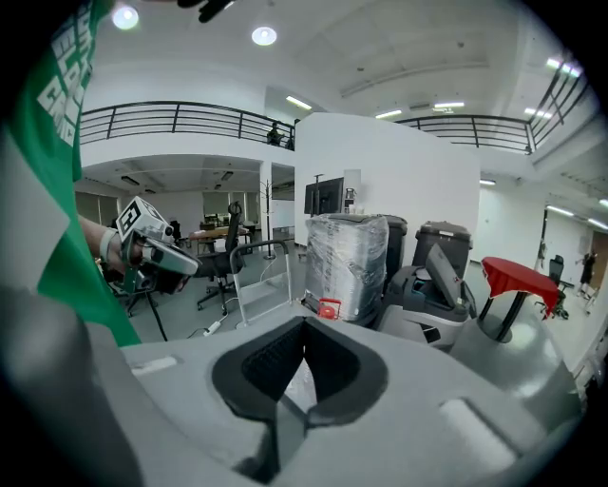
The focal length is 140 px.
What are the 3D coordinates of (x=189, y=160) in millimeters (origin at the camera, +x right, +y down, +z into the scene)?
(-2723, -2024, 2543)

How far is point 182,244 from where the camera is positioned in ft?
16.658

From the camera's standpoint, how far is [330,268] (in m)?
1.172

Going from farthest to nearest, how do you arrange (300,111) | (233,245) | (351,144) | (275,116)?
(300,111) > (275,116) > (351,144) > (233,245)

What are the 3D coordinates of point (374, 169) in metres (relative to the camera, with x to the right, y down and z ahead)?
(1.178, -1.305, 2.152)

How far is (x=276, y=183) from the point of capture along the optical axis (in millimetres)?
6312

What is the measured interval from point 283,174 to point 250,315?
5.416m

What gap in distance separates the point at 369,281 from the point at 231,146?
366.6 centimetres

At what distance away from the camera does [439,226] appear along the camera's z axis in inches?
43.83

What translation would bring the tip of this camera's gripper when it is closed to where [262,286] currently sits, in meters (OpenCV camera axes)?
(-0.343, 0.276, 1.023)

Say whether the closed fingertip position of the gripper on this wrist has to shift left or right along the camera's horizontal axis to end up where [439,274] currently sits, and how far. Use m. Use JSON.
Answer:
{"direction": "right", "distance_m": 0.710}

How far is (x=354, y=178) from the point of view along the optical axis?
2.091 m

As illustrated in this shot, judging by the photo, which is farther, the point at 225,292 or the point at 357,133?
the point at 357,133

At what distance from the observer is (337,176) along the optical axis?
9.035ft

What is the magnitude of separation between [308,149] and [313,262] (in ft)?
10.750

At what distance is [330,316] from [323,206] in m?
2.471

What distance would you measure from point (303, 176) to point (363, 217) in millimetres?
3076

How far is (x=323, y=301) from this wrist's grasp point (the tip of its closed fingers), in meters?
0.606

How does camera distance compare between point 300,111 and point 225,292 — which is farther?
point 300,111

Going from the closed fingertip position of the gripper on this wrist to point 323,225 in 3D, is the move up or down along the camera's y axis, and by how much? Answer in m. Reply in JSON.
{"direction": "up", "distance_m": 0.222}

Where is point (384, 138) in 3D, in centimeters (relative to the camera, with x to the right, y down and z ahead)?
(130.7, -179.5, 189.0)

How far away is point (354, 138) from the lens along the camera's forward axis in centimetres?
228.3

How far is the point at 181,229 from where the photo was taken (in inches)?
192.45

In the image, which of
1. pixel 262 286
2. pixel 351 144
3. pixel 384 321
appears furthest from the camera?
pixel 351 144

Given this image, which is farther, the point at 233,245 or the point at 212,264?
the point at 233,245

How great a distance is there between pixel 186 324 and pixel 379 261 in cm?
199.8

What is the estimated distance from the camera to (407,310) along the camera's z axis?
706 millimetres
